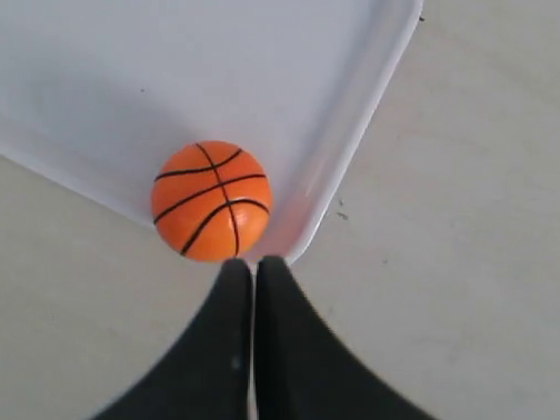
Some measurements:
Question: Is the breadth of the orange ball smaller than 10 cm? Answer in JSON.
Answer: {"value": true}

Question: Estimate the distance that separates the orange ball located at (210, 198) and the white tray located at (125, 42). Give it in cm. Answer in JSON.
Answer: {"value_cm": 12.3}

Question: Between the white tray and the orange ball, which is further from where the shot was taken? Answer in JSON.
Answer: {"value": "white tray"}

